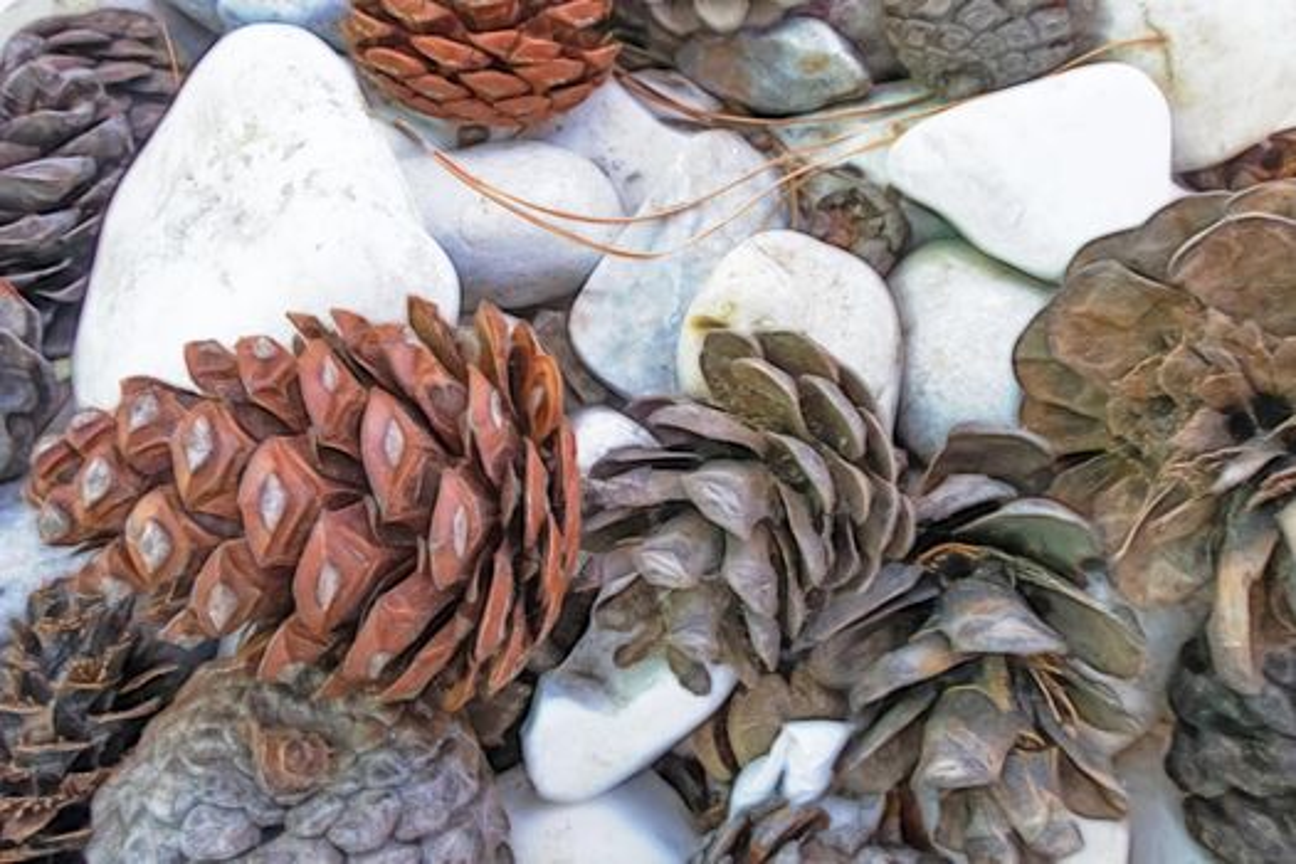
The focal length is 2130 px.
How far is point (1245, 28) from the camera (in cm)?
33.5
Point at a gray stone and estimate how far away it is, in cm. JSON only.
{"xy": [672, 280], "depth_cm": 33.8}
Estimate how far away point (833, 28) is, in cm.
34.4
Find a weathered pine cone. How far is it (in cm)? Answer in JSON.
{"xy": [341, 497], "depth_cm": 28.4}
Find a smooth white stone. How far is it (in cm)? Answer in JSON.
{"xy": [253, 213], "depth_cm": 32.4}
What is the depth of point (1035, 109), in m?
0.325
